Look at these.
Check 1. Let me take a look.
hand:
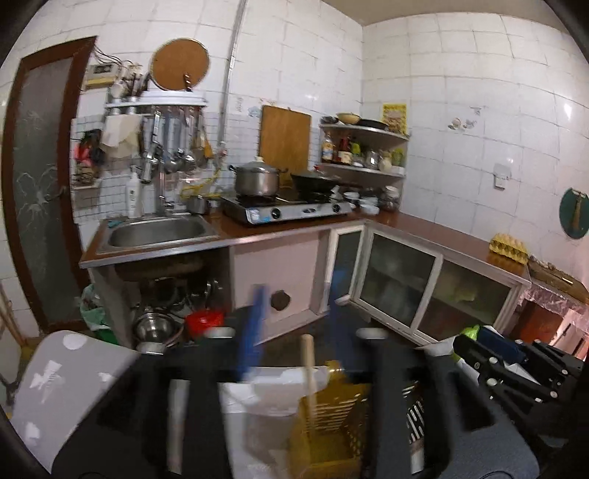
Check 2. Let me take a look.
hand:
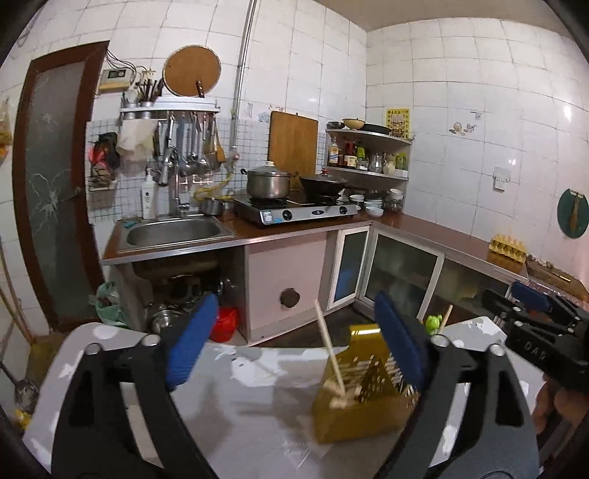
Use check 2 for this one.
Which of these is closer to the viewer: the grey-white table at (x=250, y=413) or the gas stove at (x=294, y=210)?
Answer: The grey-white table, by the look of it.
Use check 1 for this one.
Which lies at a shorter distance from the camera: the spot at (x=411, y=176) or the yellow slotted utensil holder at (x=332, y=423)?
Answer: The yellow slotted utensil holder at (x=332, y=423) is in front.
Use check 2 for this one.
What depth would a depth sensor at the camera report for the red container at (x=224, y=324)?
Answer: Close to 110.1 centimetres.
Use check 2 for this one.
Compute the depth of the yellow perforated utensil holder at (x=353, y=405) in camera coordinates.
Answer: Its depth is about 17.4 centimetres.
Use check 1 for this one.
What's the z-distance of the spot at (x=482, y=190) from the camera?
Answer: Somewhere near 120.6 centimetres.
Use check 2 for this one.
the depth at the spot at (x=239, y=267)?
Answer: Around 107.0 centimetres.
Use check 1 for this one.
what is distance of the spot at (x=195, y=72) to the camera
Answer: 100.1 centimetres from the camera.
